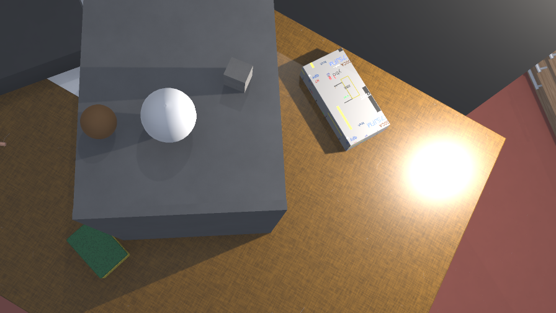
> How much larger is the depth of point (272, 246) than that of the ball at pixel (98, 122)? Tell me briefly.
Roughly 30 centimetres.
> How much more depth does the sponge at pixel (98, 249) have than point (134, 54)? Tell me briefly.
18 centimetres more distance.
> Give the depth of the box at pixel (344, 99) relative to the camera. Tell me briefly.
I'd estimate 92 centimetres.
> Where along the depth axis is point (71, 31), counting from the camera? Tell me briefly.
The camera is 89 centimetres from point (71, 31).
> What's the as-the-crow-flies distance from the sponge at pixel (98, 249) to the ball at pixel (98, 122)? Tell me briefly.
I get 33 centimetres.
